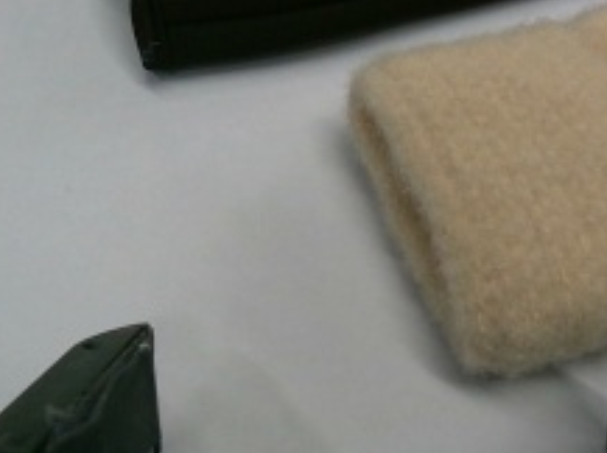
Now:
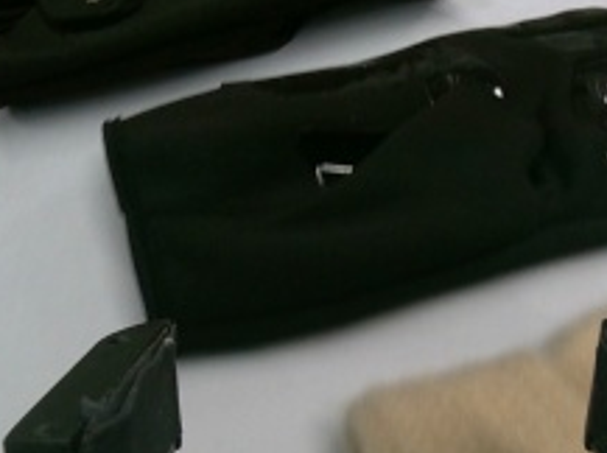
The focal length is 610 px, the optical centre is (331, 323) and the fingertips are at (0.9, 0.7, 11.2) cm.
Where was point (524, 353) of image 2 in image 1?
[542, 24]
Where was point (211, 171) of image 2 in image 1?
out of view
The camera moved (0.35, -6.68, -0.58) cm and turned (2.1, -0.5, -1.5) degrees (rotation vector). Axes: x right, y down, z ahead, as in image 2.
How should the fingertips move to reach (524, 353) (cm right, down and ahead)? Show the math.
In image 1: (542, 24)
Lens distortion: small
With the camera's turn undone = (542, 24) rotated by (-2.1, 0.5, 1.5) degrees = (552, 56)
Disparity in y = 56 - 353 = -297 px
Pixels from centre = 56 - 323 = -267 px
Depth = (focal length * move down - pixels from centre * move ahead) / disparity = (610 * (-6.68) - (-267) * (-0.58)) / (-297) = (-4074.8 - 154.86) / (-297) = -4229.66 / (-297) = 14.2 cm
Right of the camera = (x - centre x) * depth / focal length = (524 - 331) * 14.2 / 610 = 4.5 cm
Down from the camera = (y - centre y) * depth / focal length = (353 - 323) * 14.2 / 610 = 0.7 cm
Offset = (right, down, depth) - fingertips = (4.5, 0.7, 14.2) - (0.9, 0.7, 11.2) = (3.6, 0.0, 3.0) cm
Between the fingers? no
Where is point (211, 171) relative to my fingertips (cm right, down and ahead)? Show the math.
In image 1: out of view, so can't triangulate
Depth by eye ~ 16.8 cm
Right of the camera = (x - centre x) * depth / focal length = (211 - 331) * 16.8 / 610 = -3.3 cm
Down from the camera = (y - centre y) * depth / focal length = (171 - 323) * 16.8 / 610 = -4.2 cm
Offset = (right, down, depth) - fingertips = (-3.3, -4.2, 16.8) - (0.9, 0.7, 11.2) = (-4.2, -4.9, 5.6) cm
Between the fingers? no
